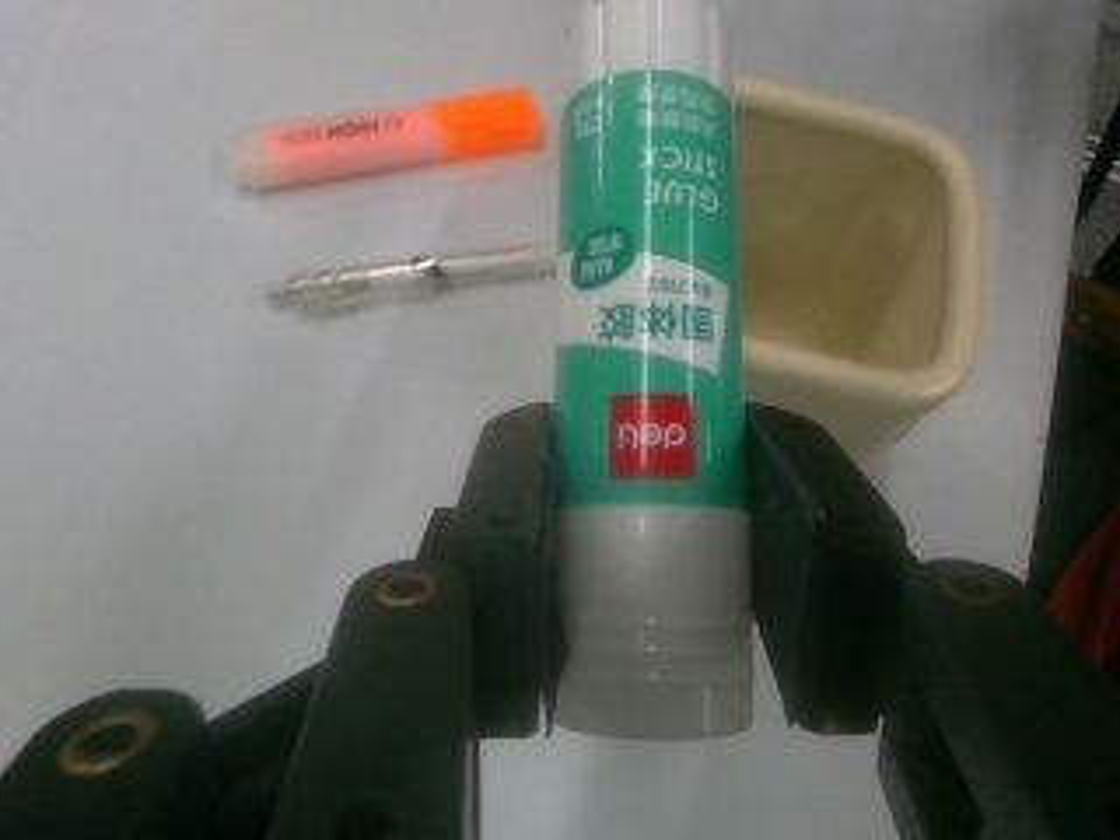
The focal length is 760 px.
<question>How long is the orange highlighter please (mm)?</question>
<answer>118</answer>
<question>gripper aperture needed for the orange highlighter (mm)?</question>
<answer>23</answer>
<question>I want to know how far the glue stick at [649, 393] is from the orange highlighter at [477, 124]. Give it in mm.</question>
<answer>245</answer>
